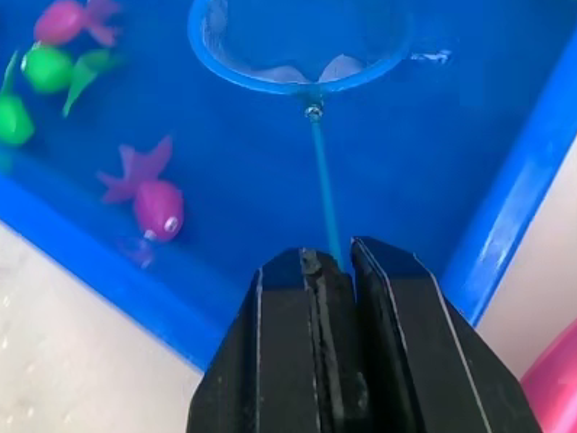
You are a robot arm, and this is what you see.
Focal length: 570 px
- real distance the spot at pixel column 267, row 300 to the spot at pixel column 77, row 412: 18.3 centimeters
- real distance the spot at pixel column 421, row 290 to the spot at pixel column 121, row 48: 18.0 centimeters
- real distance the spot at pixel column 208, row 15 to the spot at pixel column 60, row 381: 15.2 centimeters
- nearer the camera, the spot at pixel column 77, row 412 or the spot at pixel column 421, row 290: The spot at pixel column 421, row 290
